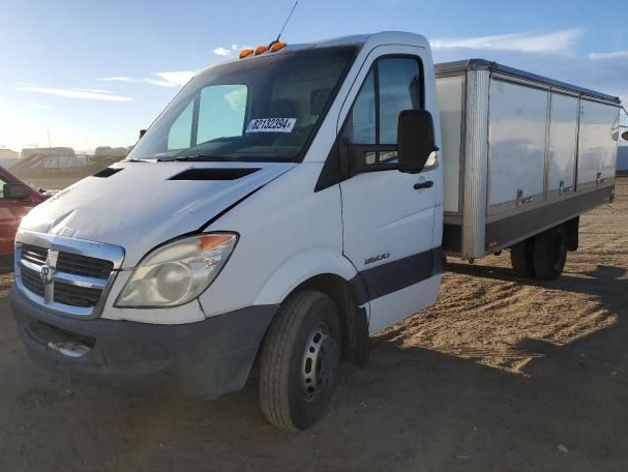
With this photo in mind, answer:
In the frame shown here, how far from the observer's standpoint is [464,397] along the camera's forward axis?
159 inches

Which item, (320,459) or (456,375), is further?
(456,375)

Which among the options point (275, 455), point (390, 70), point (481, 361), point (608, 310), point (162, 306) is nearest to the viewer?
point (162, 306)

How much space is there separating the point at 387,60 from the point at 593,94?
4.92 meters

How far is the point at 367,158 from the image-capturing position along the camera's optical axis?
11.9 ft

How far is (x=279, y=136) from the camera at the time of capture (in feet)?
11.7

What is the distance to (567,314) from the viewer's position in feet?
20.3

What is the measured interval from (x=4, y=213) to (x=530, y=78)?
19.2 feet

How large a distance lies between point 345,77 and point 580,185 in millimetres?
5265

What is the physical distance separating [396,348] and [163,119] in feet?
9.18

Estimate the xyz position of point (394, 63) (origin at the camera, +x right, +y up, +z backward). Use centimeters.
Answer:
(58, 123, -398)

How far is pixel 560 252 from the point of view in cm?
782

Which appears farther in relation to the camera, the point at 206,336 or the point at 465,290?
the point at 465,290

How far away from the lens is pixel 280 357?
320 cm

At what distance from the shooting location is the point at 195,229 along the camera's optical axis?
280 cm

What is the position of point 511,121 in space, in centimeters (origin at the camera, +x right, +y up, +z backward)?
(183, 106, -515)

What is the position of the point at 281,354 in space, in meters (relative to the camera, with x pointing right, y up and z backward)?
(-0.18, -0.68, -3.20)

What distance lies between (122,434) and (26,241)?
4.38 feet

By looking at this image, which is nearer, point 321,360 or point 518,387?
point 321,360

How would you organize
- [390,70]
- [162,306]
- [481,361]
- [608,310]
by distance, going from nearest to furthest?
[162,306]
[390,70]
[481,361]
[608,310]

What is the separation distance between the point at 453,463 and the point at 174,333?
176 centimetres

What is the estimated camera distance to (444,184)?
4737 millimetres

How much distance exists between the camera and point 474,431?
11.7 feet
